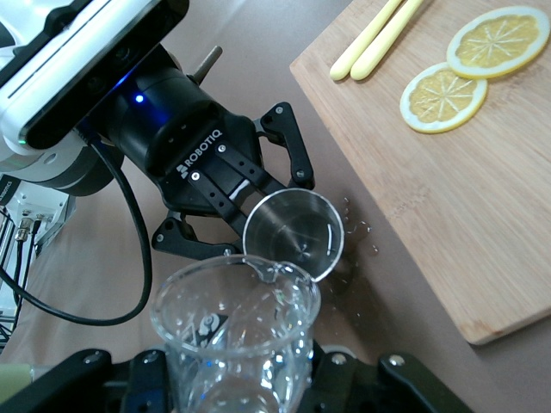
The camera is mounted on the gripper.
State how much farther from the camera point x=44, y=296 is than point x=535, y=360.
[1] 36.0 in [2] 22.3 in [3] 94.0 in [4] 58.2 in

2

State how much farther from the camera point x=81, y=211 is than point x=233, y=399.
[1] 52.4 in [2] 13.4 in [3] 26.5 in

3

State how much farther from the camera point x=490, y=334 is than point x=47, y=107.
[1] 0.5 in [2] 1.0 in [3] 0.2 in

2

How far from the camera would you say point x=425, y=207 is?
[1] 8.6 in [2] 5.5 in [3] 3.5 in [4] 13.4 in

1

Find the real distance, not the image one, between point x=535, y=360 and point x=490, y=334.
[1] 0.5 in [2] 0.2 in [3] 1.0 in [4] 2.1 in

3

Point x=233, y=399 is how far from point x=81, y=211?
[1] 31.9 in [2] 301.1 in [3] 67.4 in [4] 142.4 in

1

